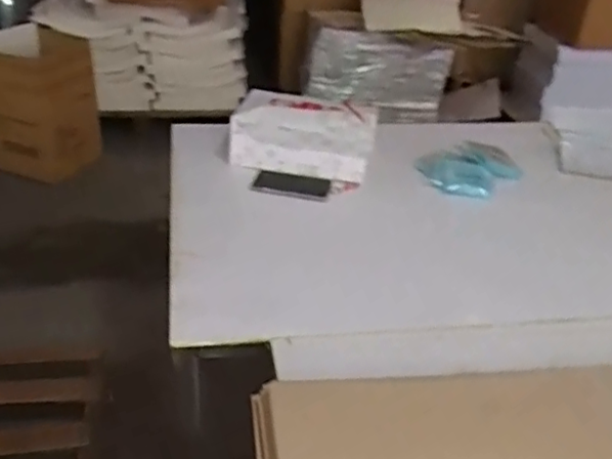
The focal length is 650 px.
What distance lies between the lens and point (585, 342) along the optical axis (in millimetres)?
1017

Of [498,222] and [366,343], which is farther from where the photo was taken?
[498,222]

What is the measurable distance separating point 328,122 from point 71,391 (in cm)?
100.5

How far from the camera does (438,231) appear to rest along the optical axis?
1462 mm

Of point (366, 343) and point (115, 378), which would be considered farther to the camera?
point (115, 378)

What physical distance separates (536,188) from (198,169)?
771 millimetres

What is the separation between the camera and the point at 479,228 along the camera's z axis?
57.81 inches

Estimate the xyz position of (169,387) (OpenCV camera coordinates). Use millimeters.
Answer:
(-373, 431, 1771)

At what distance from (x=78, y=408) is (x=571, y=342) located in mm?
1241

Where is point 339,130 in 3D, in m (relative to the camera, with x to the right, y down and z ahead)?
(0.071, -0.210, 1.379)

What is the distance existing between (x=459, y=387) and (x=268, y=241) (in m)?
0.640

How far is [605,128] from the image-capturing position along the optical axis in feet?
5.692

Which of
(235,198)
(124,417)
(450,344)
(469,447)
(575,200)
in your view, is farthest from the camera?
(124,417)

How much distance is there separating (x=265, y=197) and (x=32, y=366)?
0.926 m

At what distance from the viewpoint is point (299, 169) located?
140.8 cm

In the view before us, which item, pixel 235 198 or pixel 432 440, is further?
pixel 235 198

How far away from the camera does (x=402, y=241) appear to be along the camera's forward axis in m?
1.461

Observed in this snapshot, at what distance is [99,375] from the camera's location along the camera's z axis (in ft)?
5.817

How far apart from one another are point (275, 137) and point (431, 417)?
70.0 centimetres

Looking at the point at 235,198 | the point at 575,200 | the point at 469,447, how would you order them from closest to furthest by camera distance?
1. the point at 469,447
2. the point at 235,198
3. the point at 575,200

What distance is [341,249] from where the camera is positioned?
1.448 m

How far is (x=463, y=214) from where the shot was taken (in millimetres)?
1450

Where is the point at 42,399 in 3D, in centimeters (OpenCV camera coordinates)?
(-69.5, 44.7, 171.3)
